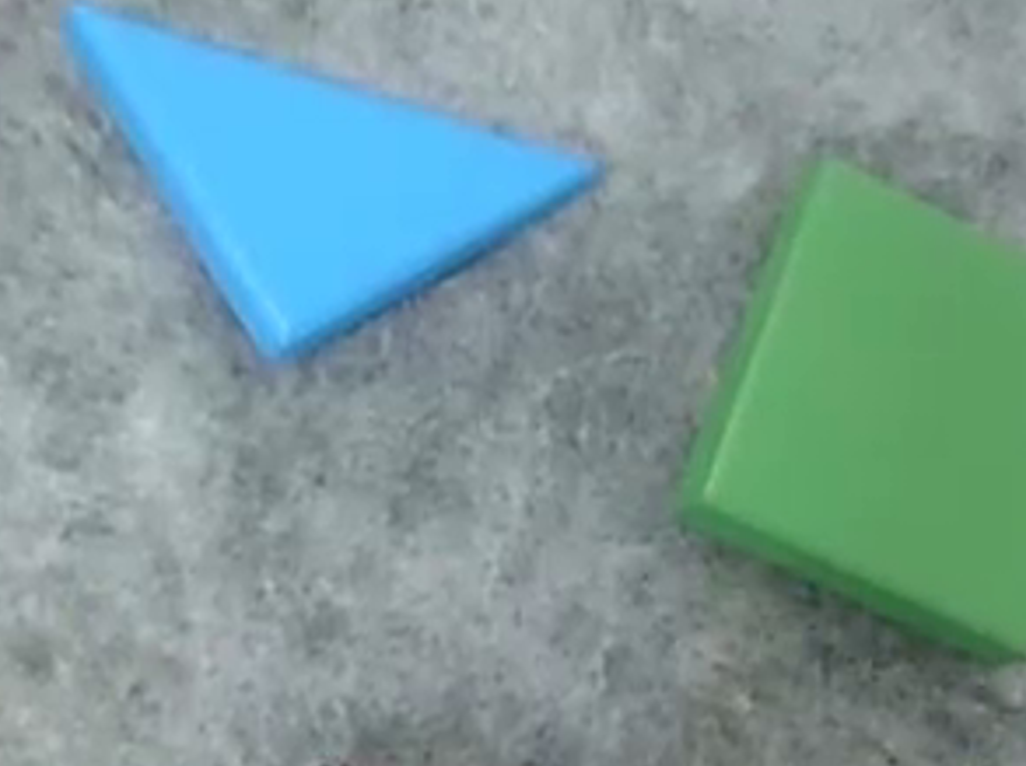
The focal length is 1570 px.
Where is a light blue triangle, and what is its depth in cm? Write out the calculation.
Position in the image: (330, 197)
Edge pixels: (256, 343), (336, 82)
Size in pixels = sqrt((336 - 256)**2 + (343 - 82)**2) = 273 px
Real size ~ 2.4 cm
Distance from the camera = focal length * real size / size in pixels = 1570 * 2.4 / 273 = 13.8 cm
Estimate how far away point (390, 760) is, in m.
0.140
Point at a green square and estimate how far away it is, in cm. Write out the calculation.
Position in the image: (915, 407)
Edge pixels: (847, 592), (989, 238)
Size in pixels = sqrt((989 - 847)**2 + (592 - 238)**2) = 381 px
Real size ~ 3.6 cm
Distance from the camera = focal length * real size / size in pixels = 1570 * 3.6 / 381 = 14.8 cm
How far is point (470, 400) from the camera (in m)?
0.145
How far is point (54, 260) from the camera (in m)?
0.139
